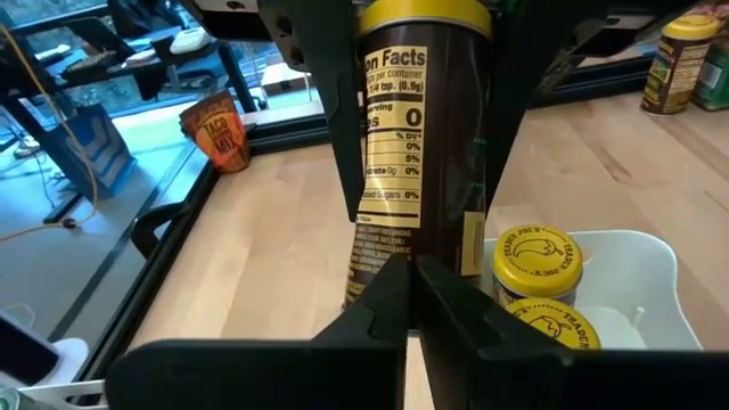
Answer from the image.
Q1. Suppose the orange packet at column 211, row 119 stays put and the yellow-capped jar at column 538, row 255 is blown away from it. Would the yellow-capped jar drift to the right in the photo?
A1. Yes.

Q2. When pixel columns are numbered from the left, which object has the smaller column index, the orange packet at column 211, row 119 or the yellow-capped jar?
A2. The orange packet.

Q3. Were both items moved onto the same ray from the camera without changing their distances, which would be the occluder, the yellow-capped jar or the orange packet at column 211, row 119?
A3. The yellow-capped jar.

